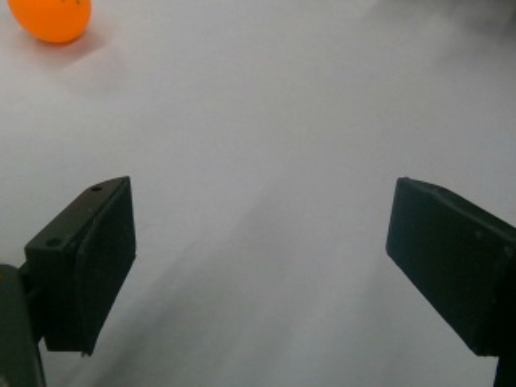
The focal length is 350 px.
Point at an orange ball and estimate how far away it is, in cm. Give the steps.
Location: (50, 18)
Edge pixels: (20, 22), (87, 22)
Size in pixels = 87 - 20 = 67 px
Real size ~ 3.2 cm
Distance from the camera = focal length * real size / size in pixels = 350 * 3.2 / 67 = 16.7 cm
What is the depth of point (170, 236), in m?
0.14
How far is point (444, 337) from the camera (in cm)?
13.7
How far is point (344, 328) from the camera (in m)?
0.13
